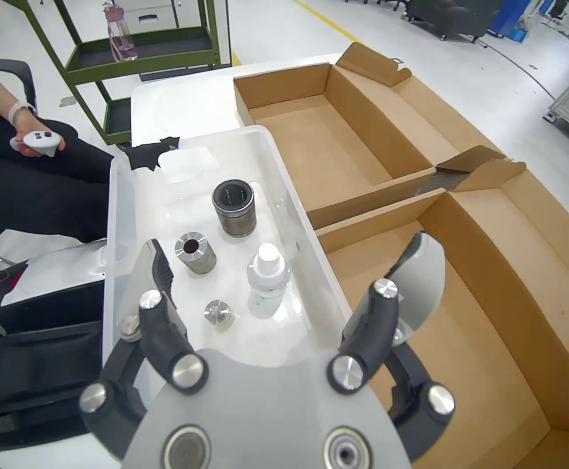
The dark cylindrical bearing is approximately 48 mm in width.
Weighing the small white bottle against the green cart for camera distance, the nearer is the small white bottle.
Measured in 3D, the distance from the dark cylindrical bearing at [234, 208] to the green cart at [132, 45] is 1185 mm.
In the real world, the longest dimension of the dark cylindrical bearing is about 80 mm.
